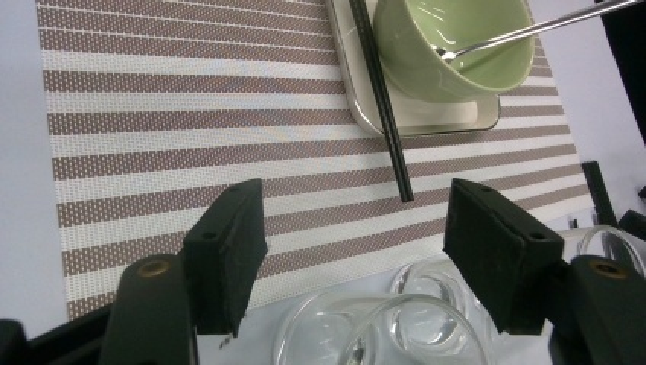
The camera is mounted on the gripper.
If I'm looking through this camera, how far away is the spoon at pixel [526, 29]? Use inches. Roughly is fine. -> The camera is 9 inches from the spoon at pixel [526, 29].
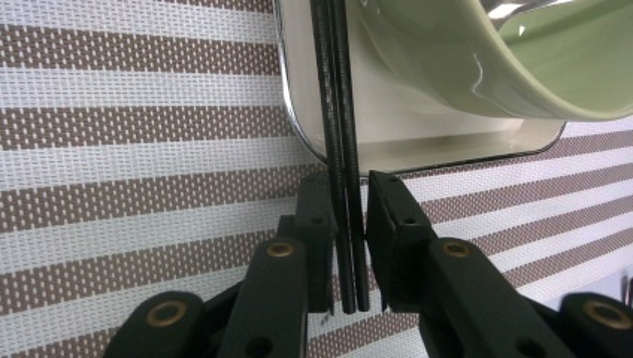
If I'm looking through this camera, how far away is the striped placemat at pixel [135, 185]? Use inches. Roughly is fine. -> The camera is 4 inches from the striped placemat at pixel [135, 185].
